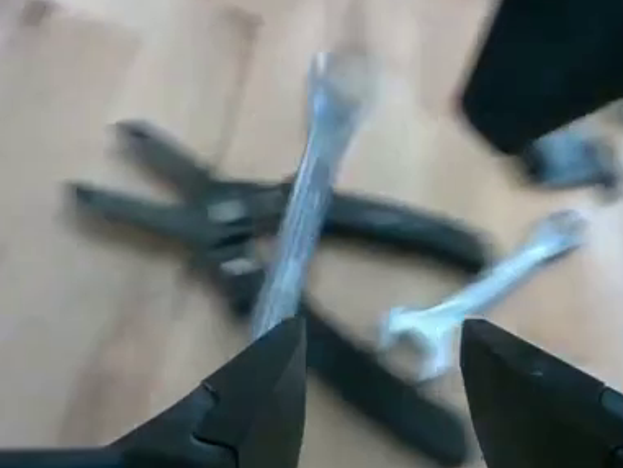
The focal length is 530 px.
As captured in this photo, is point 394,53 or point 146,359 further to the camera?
point 394,53

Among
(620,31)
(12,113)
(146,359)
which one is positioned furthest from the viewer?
(12,113)

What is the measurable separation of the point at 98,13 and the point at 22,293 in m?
0.13

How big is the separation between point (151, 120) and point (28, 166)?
0.05m

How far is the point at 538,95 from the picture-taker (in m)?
0.08

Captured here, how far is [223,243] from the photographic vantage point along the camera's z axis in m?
0.18

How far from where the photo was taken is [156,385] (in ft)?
0.50

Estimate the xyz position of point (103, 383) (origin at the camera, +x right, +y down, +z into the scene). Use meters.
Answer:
(-0.057, 0.041, 0.146)

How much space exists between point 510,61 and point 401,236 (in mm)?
128

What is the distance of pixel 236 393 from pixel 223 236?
11.1 cm

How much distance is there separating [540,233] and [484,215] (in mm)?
33

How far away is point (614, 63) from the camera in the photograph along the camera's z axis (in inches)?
3.10

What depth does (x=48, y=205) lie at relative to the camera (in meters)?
0.17

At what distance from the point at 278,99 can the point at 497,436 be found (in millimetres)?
184

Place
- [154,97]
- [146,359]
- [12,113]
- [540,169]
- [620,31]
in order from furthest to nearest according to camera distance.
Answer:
1. [540,169]
2. [154,97]
3. [12,113]
4. [146,359]
5. [620,31]

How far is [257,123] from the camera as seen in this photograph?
224 mm

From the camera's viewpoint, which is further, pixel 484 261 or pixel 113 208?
pixel 484 261

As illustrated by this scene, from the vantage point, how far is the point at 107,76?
0.21m

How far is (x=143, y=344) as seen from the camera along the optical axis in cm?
15.6

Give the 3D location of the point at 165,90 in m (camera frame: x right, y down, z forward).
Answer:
(-0.058, -0.057, 0.215)

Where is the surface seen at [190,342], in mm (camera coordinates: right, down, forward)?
(-36, 33, 162)

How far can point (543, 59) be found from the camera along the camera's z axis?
82mm

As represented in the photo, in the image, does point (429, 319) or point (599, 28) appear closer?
point (599, 28)
